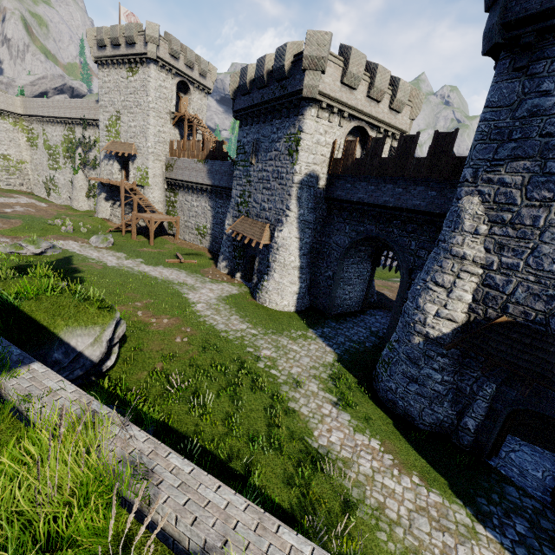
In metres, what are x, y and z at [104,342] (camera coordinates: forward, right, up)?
(9.05, -5.64, -2.11)

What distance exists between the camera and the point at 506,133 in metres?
9.31

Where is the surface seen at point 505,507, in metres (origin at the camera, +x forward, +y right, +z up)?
(8.55, 7.01, -7.09)

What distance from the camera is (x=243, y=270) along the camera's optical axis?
2594 centimetres

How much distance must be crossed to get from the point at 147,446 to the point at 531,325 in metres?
11.3

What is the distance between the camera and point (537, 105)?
28.5 feet

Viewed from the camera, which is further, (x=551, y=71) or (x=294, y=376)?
(x=294, y=376)

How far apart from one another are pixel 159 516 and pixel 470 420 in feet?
38.1

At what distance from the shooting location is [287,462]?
8906 mm

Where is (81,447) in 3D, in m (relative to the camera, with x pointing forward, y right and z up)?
(2.99, -2.11, -1.84)

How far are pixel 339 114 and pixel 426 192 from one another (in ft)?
28.1

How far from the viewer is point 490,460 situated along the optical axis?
33.5 ft

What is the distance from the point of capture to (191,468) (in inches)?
128

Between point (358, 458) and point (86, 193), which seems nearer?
point (358, 458)

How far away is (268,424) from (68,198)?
5563 centimetres

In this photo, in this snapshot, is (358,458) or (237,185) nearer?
(358,458)

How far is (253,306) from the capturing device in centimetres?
1989

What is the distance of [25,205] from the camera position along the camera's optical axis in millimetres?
42094

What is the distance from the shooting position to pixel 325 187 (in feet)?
65.5

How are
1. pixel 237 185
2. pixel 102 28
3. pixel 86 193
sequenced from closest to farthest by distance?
1. pixel 237 185
2. pixel 102 28
3. pixel 86 193

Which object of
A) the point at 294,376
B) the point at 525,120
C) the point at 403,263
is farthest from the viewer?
the point at 403,263

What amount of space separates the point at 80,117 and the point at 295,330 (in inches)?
1903

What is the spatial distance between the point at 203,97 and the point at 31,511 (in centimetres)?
4705
